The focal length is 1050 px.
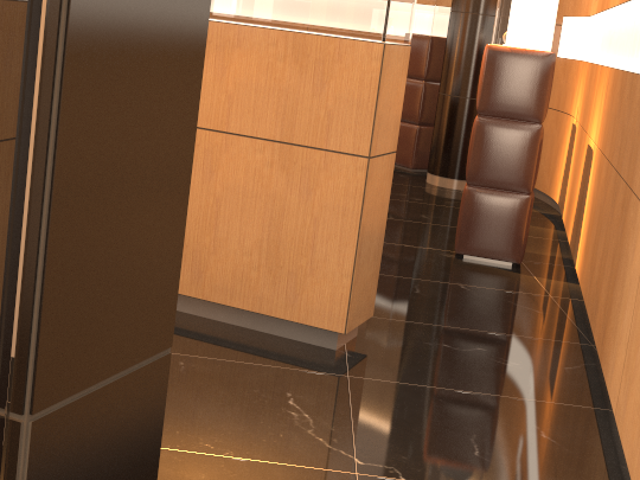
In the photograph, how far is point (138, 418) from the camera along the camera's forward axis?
1.73m

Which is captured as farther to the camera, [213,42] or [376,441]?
[213,42]

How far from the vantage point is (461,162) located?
419 inches

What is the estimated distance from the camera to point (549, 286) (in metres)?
6.93

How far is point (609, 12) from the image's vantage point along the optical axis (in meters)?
7.48

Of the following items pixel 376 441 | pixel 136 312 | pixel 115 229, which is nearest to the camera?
pixel 115 229

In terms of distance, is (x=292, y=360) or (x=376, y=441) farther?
(x=292, y=360)

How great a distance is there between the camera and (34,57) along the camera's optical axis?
132cm

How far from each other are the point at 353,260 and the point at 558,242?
4096 mm

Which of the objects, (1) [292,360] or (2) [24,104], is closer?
(2) [24,104]

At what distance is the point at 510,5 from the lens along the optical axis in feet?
23.1

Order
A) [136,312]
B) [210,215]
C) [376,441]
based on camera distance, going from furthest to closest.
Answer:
1. [210,215]
2. [376,441]
3. [136,312]

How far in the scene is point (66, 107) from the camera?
136 cm

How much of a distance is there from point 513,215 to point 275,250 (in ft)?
9.05

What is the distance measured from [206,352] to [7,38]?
355 centimetres

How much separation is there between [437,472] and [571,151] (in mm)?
5914

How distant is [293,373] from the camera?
4.59m

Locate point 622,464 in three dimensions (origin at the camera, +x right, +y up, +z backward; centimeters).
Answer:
(115, -85, -410)

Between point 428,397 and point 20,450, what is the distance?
3223 millimetres

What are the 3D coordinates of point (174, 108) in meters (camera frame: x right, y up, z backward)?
(-0.23, 0.21, -1.63)

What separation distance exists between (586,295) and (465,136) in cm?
466

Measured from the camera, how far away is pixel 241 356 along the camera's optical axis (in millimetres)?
4721

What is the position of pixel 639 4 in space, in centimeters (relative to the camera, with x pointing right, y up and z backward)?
(172, 127, -565)
